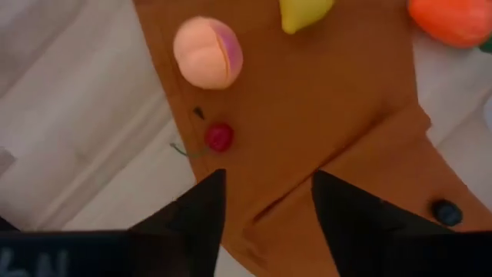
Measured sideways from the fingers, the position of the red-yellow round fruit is 1.5 in left.
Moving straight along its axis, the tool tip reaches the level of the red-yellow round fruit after 3.5 in.
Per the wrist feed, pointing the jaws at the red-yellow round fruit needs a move up.
